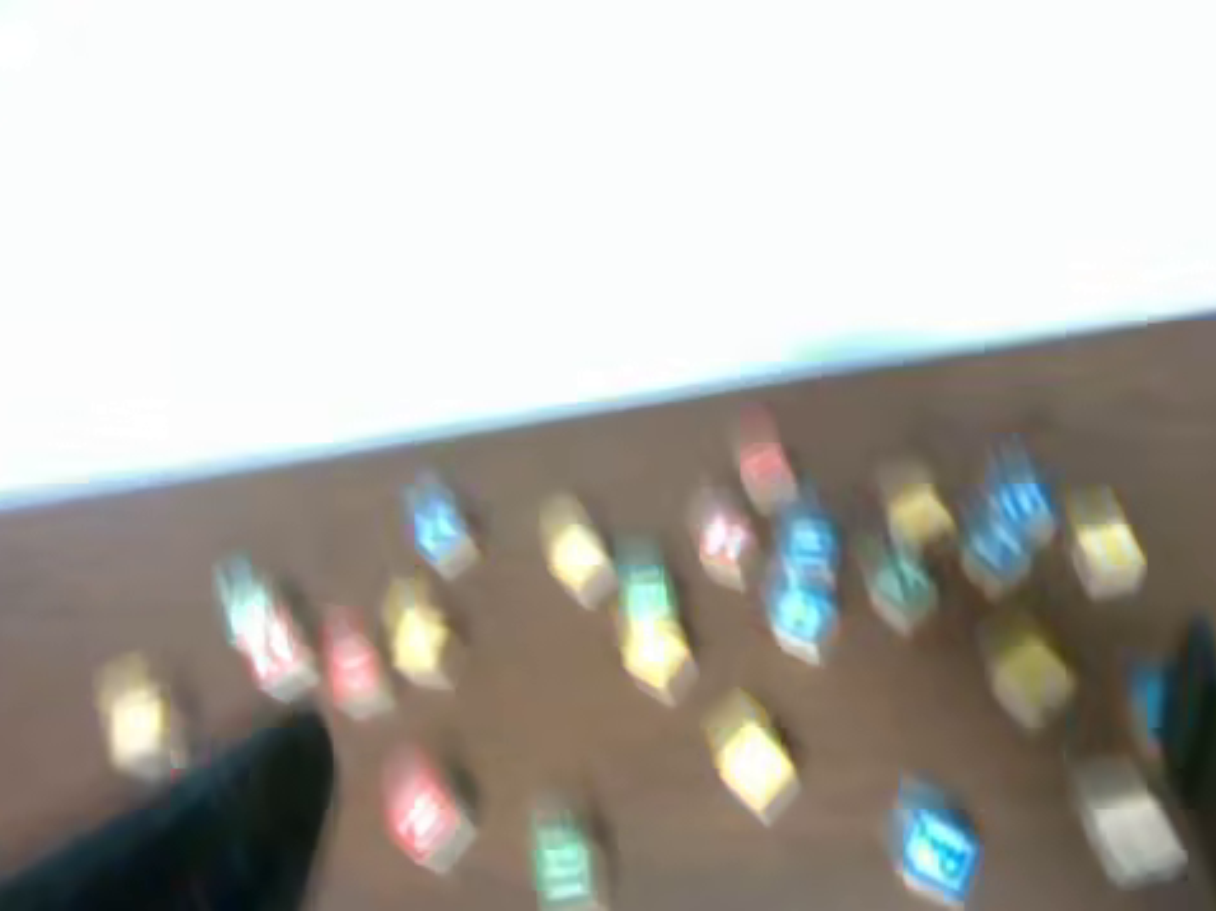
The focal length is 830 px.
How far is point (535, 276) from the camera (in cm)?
58.3
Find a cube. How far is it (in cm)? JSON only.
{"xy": [443, 538], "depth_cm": 58.0}
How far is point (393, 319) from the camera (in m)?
0.604
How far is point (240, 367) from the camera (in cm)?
63.3
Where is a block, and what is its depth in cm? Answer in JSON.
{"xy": [1105, 553], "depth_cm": 49.0}
